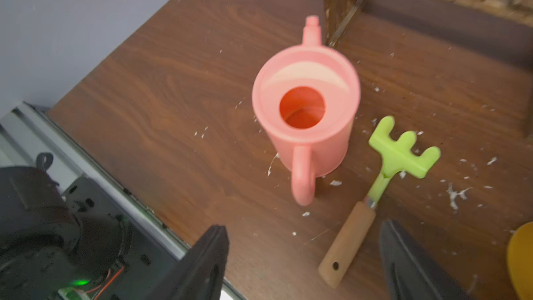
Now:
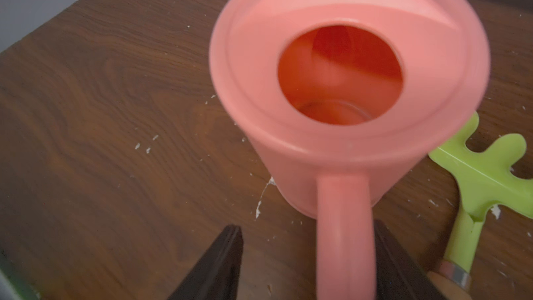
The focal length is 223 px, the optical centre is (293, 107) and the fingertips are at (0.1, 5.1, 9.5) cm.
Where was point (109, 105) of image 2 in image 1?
[174, 107]
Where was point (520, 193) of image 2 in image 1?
[416, 164]
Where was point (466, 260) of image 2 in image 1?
[377, 196]
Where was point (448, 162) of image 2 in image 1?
[380, 147]
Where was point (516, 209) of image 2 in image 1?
[412, 173]
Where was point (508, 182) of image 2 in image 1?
[410, 158]
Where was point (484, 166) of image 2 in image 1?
[398, 149]
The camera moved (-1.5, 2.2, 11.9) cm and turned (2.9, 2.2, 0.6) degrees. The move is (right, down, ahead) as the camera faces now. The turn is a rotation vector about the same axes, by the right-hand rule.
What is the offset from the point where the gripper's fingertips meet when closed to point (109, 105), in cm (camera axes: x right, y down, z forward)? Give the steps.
Same point in image 1: (174, 107)
Lens distortion: small
Corrected for the turn = (174, 107) rotated by (-2.9, -2.2, -0.6) degrees = (163, 120)
Disparity in x = 163 - 109 = 54 px
Pixels from centre = 163 - 293 = -130 px
Depth = (focal length * move right - pixels from centre * move ahead) / disparity = (223 * (-1.5) - (-130) * 11.9) / 54 = (-334.5 - (-1547)) / 54 = 1212.5 / 54 = 22.5 cm
Right of the camera = (x - centre x) * depth / focal length = (109 - 293) * 22.5 / 223 = -18.6 cm
Down from the camera = (y - centre y) * depth / focal length = (105 - 107) * 22.5 / 223 = -0.2 cm
Offset = (right, down, depth) - fingertips = (-18.6, -0.2, 22.5) - (0.1, 5.1, 9.5) = (-18.7, -5.3, 13.0) cm
Between the fingers? no
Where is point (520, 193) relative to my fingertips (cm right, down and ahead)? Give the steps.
Same point in image 1: (416, 164)
Lens distortion: small
Corrected for the turn = (416, 164) rotated by (-2.9, -2.2, -0.6) degrees = (407, 174)
Disparity in x = 407 - 520 = -113 px
Pixels from centre = 407 - 293 = 114 px
Depth = (focal length * move right - pixels from centre * move ahead) / disparity = (223 * (-1.5) - 114 * 11.9) / (-113) = (-334.5 - 1356.6) / (-113) = -1691.1 / (-113) = 15.0 cm
Right of the camera ~ 15.3 cm
Down from the camera ~ 5.4 cm
Offset = (right, down, depth) - fingertips = (15.3, 5.4, 15.0) - (0.1, 5.1, 9.5) = (15.2, 0.3, 5.5) cm
Between the fingers? no
